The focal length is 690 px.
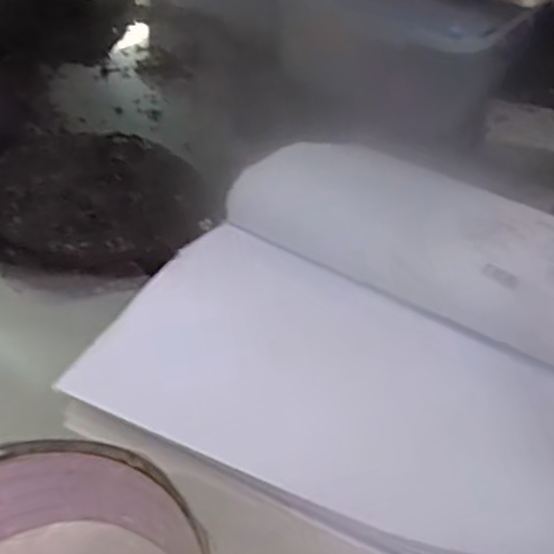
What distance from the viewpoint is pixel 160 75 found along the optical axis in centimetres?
93.2

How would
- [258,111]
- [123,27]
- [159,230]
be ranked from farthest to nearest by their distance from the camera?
1. [123,27]
2. [258,111]
3. [159,230]

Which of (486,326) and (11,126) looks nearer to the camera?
(486,326)

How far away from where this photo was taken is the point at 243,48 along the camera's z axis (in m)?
0.974

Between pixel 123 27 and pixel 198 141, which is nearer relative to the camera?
pixel 198 141

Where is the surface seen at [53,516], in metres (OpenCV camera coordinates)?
(-0.138, 0.148, 0.456)

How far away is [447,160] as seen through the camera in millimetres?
810

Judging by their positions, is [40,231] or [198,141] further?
[198,141]

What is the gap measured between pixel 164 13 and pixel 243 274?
610mm

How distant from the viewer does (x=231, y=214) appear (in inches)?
27.06

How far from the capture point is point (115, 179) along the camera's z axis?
0.695m

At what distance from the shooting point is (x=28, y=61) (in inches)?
36.06

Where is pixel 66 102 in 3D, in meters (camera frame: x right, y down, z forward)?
(-0.259, -0.217, 0.866)

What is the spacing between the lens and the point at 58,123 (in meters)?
0.827

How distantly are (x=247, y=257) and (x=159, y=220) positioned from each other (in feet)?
0.288

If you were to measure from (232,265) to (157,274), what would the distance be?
0.222 ft

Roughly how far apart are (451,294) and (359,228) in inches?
4.32

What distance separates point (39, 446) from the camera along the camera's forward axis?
41.3 cm

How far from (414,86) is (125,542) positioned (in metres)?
0.584

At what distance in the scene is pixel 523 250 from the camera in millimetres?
618

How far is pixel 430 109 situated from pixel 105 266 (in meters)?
0.424

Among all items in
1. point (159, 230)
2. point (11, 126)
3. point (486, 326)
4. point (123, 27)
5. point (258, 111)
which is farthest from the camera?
point (123, 27)

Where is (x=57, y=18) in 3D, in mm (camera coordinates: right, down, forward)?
(-308, -364, 976)
